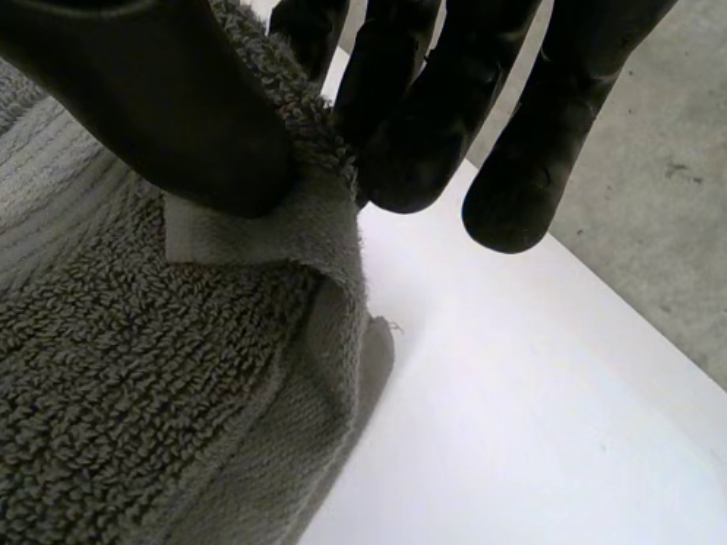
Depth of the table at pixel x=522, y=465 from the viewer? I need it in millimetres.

Roughly 229 mm.

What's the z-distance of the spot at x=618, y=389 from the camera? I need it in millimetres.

Roughly 347 mm.

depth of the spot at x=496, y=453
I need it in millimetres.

Roughly 223 mm.

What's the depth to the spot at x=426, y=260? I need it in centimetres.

Roughly 30.8 cm.

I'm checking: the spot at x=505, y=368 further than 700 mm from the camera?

No.

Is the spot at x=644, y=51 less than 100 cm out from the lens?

Yes.

